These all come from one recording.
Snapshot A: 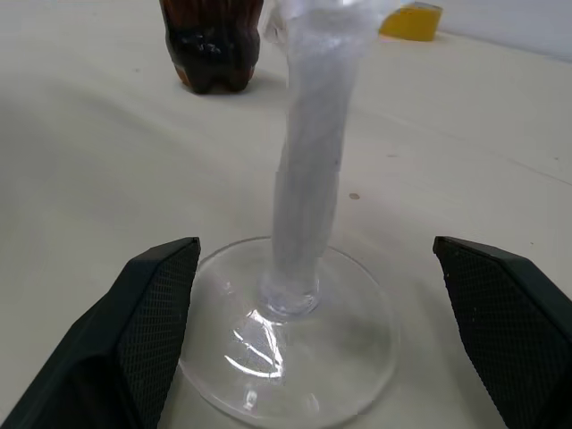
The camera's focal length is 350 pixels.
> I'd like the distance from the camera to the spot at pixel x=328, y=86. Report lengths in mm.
Approximately 64 millimeters.
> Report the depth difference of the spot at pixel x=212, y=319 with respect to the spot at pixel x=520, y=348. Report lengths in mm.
Estimated 44 millimeters.
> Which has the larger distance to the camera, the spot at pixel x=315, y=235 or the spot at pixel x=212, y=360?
Looks like the spot at pixel x=212, y=360.
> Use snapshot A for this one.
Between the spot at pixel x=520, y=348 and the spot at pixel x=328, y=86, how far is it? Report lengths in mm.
About 61 millimeters.
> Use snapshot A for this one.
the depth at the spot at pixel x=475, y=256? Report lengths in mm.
82 millimeters or so.
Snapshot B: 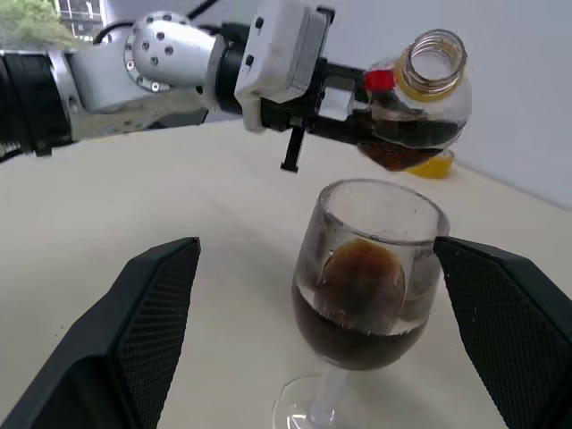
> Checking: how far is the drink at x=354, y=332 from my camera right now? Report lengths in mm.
It's roughly 159 millimeters from the lens.
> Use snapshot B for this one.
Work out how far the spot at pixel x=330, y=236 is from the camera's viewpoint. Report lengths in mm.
Around 157 millimeters.
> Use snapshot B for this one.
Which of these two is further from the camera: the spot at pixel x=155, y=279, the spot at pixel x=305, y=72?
The spot at pixel x=305, y=72, I'd say.
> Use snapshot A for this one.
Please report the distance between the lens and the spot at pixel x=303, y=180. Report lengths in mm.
The depth is 70 millimeters.
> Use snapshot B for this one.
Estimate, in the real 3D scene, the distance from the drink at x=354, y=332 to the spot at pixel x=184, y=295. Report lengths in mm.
Straight line: 97 millimeters.
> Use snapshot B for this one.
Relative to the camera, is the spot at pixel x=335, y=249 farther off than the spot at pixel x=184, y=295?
Yes.
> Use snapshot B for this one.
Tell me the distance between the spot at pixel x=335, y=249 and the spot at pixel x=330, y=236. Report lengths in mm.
Approximately 6 millimeters.
